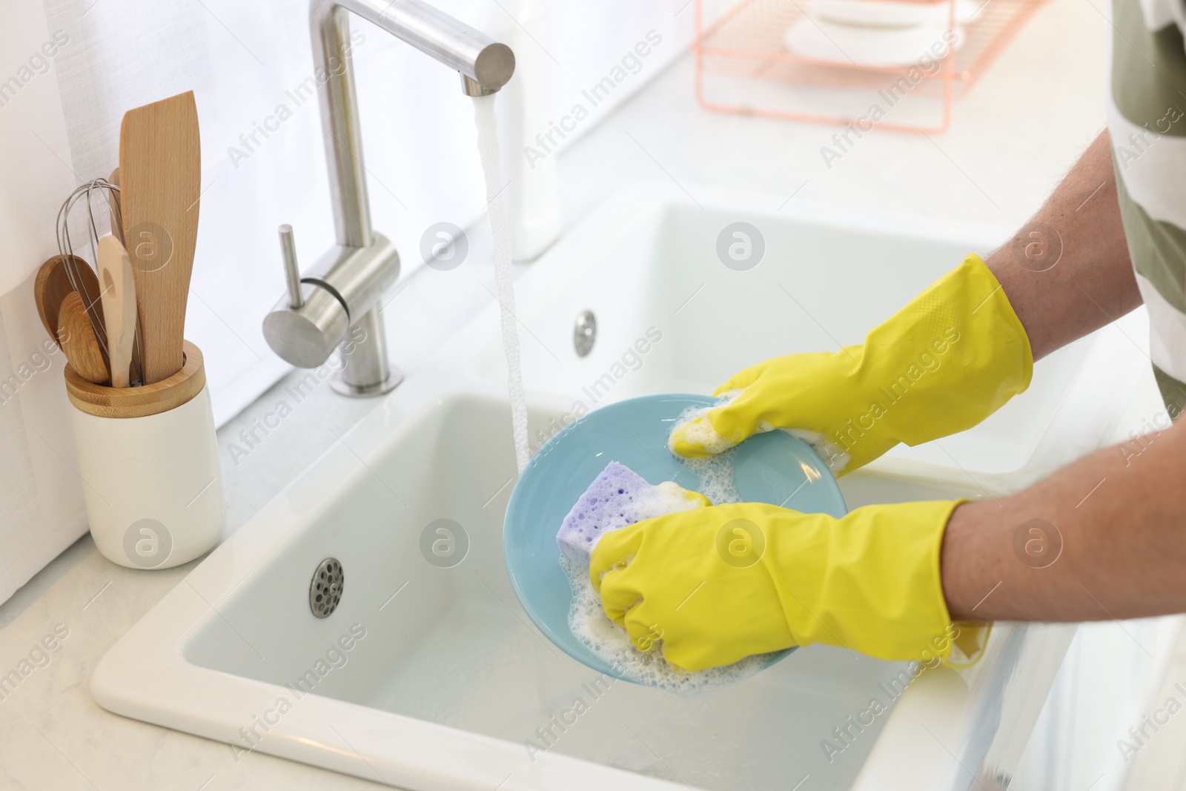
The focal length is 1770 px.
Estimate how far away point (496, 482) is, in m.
1.381
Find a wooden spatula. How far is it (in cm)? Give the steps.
Position in the image: (161, 222)
Edge pixels: (157, 381), (161, 101)
Span in the image = √((161 - 157)² + (381 - 101)²) = 280 px
True span ≈ 17.7 cm
Distance from the camera = focal length · true span / span in the image = 1770 · 17.7 / 280 = 111.9 cm
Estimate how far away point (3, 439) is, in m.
1.158
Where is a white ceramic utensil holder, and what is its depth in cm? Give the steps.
Position in the image: (148, 466)
Edge pixels: (136, 388), (165, 566)
Span in the image = √((165 - 136)² + (566 - 388)²) = 180 px
True span ≈ 11.8 cm
Distance from the camera = focal length · true span / span in the image = 1770 · 11.8 / 180 = 116.0 cm
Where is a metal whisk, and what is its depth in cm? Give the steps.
Position in the image: (93, 239)
Edge pixels: (81, 184), (133, 383)
Span in the image = √((133 - 81)² + (383 - 184)²) = 206 px
True span ≈ 13.4 cm
Distance from the camera = focal length · true span / span in the image = 1770 · 13.4 / 206 = 115.1 cm
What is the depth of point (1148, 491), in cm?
90.9
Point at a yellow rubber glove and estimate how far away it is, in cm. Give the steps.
Position in the image: (782, 583)
Edge pixels: (593, 583), (942, 586)
Span in the image = √((942 - 593)² + (586 - 583)²) = 349 px
True span ≈ 21.1 cm
Distance from the camera = focal length · true span / span in the image = 1770 · 21.1 / 349 = 107.0 cm
